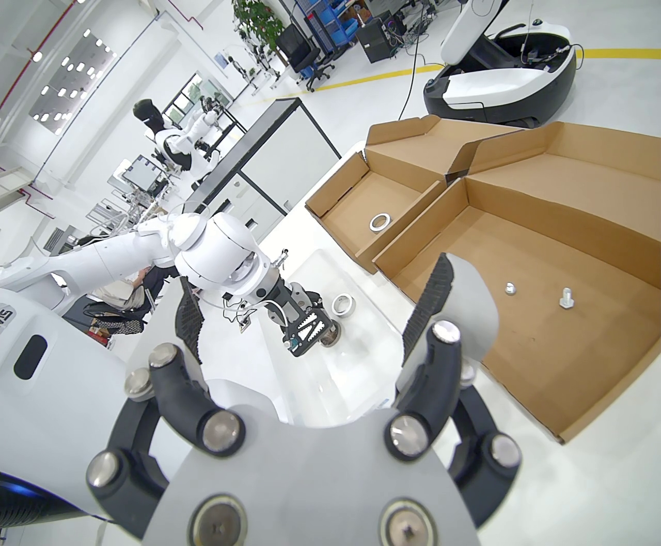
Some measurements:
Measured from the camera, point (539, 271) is 326 mm away.
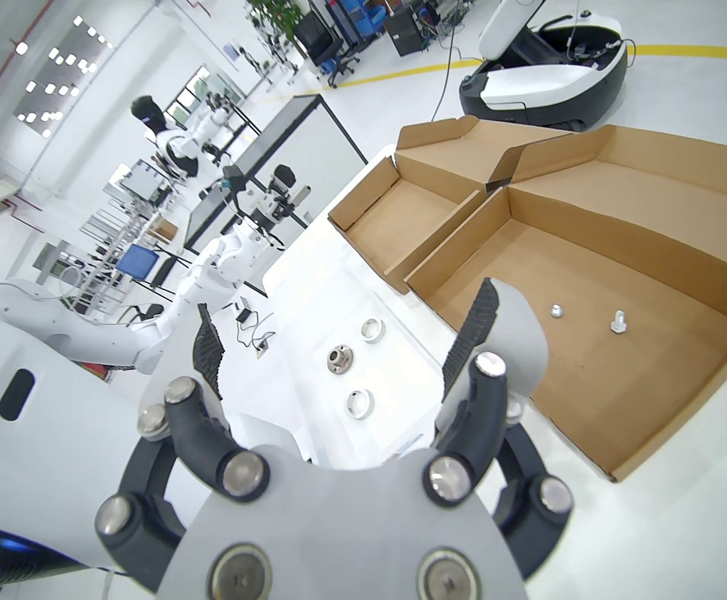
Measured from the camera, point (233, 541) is 48 mm away.
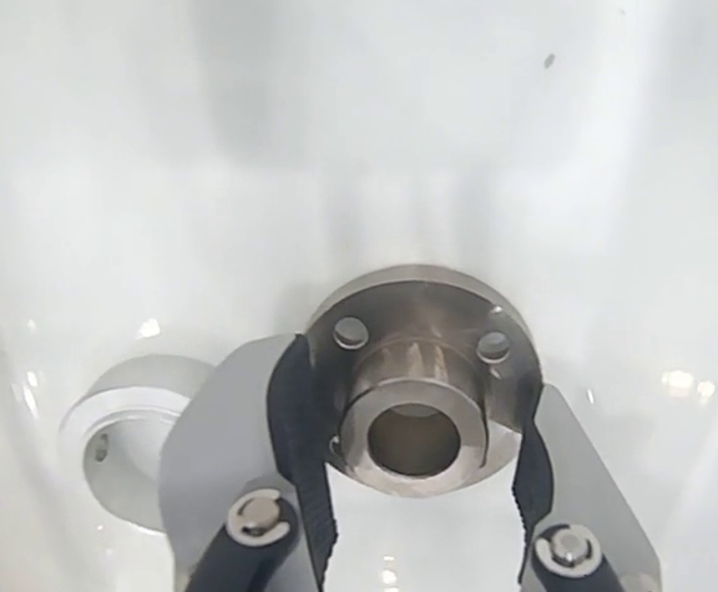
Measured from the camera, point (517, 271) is 122 mm away.
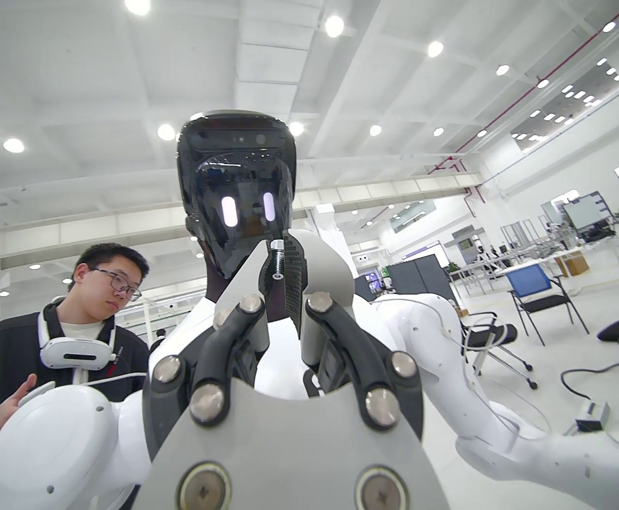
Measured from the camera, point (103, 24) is 2217 mm away.
